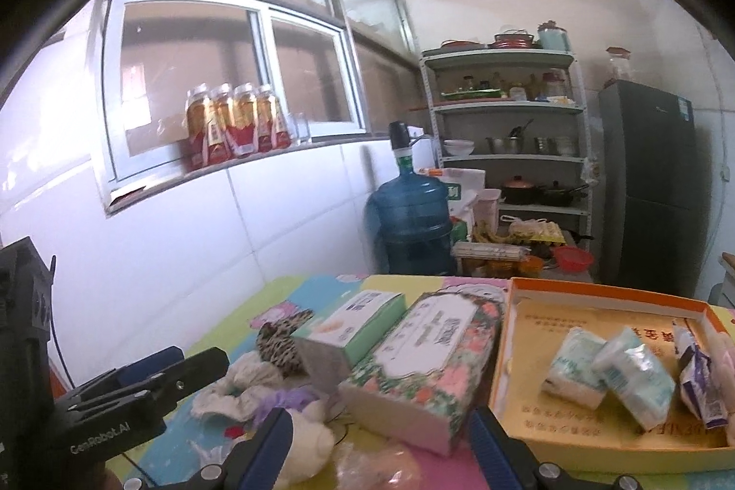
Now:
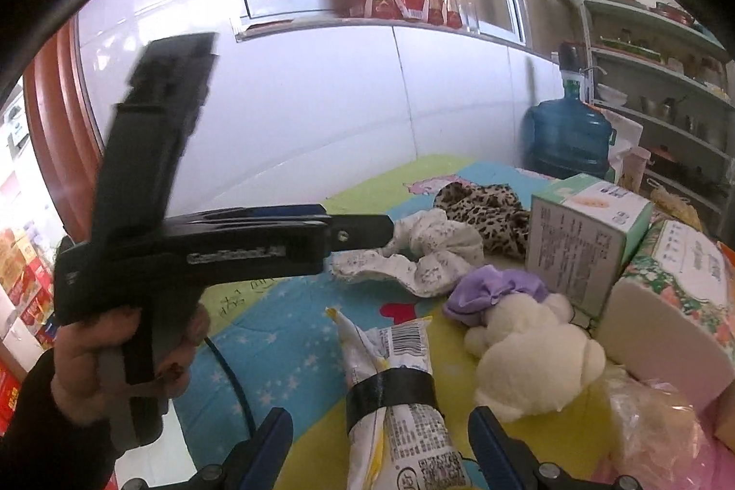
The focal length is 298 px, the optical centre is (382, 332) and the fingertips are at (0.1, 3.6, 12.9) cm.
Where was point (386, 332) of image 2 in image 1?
[218, 450]
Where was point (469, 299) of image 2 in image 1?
[259, 420]
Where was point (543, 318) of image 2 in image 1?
[299, 422]
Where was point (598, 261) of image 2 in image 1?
[339, 369]
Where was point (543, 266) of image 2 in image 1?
[318, 378]
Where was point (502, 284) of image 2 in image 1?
[273, 407]
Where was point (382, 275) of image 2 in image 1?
[215, 413]
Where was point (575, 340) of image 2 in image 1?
[314, 432]
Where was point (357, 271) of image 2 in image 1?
[203, 412]
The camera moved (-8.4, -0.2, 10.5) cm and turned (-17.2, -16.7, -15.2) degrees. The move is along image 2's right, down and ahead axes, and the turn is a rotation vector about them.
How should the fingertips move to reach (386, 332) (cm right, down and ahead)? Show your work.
Same point in image 1: (218, 450)
Lens distortion: too large to triangulate
Estimated depth ≈ 15.2 cm
Right of the camera = (x − centre x) × depth ÷ focal length = (386 − 382) × 15.2 ÷ 298 = 0.2 cm
Down from the camera = (y − centre y) × depth ÷ focal length = (332 − 332) × 15.2 ÷ 298 = 0.0 cm
Offset = (right, down, depth) − fingertips = (0.2, 0.0, 15.2) − (0.1, 3.6, 12.9) = (0.1, -3.6, 2.3) cm
Would closing now pinch that exact spot? no
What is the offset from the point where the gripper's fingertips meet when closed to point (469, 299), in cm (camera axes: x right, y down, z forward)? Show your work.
Same point in image 1: (259, 420)
Lens distortion: too large to triangulate
Estimated depth ≈ 15.1 cm
Right of the camera ≈ 4.6 cm
Down from the camera ≈ -1.7 cm
Offset = (right, down, depth) − fingertips = (4.6, -1.7, 15.1) − (0.1, 3.6, 12.9) = (4.5, -5.3, 2.2) cm
Would closing now pinch that exact spot? no
